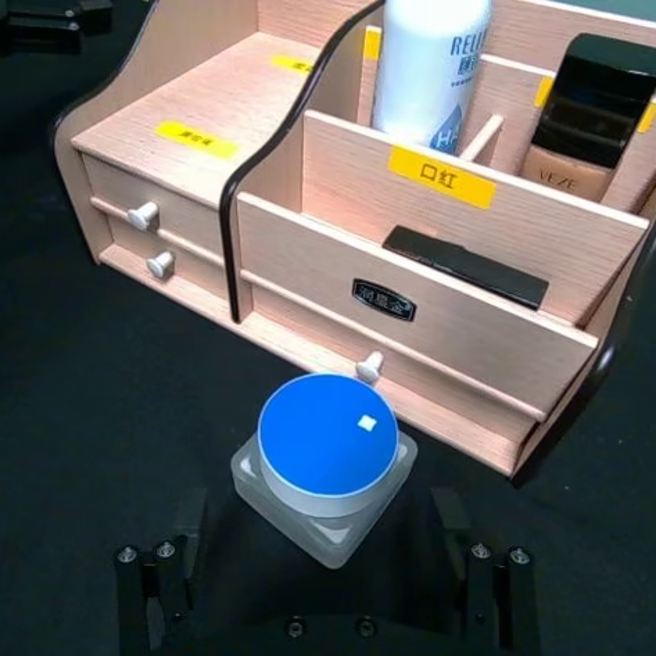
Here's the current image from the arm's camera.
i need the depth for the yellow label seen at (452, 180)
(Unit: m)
0.24 metres
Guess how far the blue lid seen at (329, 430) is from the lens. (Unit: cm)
21 centimetres
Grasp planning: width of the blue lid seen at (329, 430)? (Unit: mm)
52 millimetres
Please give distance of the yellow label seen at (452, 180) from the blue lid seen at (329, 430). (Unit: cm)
12 centimetres
